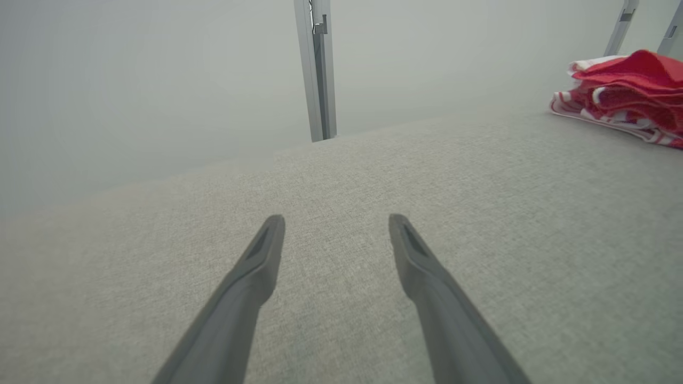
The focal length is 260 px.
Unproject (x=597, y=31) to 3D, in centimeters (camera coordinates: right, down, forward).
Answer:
(80.9, -55.0, 78.4)

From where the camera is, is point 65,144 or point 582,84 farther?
point 65,144

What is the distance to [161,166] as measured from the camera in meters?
0.550

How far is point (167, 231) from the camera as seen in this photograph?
187 mm

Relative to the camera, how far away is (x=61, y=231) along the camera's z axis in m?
0.200

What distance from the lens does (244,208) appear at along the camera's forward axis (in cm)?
20.3

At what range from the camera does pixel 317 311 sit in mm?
126

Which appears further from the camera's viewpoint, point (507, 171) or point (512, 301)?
point (507, 171)

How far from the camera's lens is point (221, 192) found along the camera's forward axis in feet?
0.758

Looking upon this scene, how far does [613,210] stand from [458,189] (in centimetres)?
10.3

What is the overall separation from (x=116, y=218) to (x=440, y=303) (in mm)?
253

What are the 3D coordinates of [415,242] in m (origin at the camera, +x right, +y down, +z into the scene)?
(0.024, 0.013, 0.087)

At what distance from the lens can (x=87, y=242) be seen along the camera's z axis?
0.600 feet

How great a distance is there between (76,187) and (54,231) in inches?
17.18

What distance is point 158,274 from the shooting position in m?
0.152

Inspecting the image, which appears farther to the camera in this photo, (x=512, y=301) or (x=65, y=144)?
(x=65, y=144)

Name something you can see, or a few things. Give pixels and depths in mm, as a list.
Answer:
- stacked red garment [625, 93]: 276 mm
- metal post [319, 70]: 581 mm

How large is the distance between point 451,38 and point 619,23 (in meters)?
0.667
